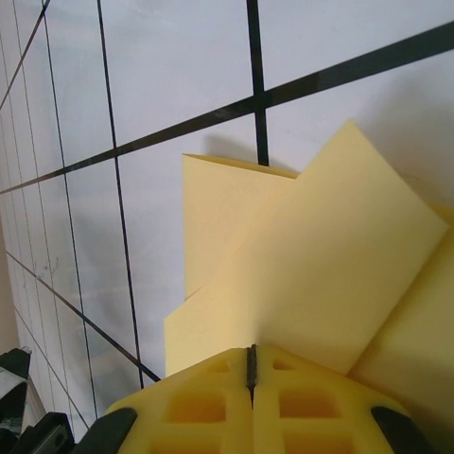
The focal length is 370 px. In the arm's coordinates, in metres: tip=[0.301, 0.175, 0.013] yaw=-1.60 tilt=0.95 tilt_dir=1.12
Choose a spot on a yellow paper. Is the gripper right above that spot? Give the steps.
Yellow paper: pixel (325, 264)
Where the gripper would land: (272, 361)
Error right in the picture ≈ 0.022 m
Error up in the picture ≈ 0.031 m
Picture right, in the arm's axes = (cos(yaw), sin(yaw)) = (cos(-1.60), sin(-1.60)) = (-0.029, -1.000)
Picture up, in the arm's axes = (-sin(yaw), cos(yaw)) = (1.000, -0.029)
Move = error right * picture right + error up * picture up = 0.022 * (-0.029, -1.000) + 0.031 * (1.000, -0.029) = (0.030, -0.023) m
New position = tip + move = (0.301, 0.175) + (0.030, -0.023) = (0.331, 0.152) m
Length of the move = sqrt(0.030^2 + (-0.023)^2) = 0.038 m
Lined up (within 0.02 m)? 0.038 >= 0.02, so no
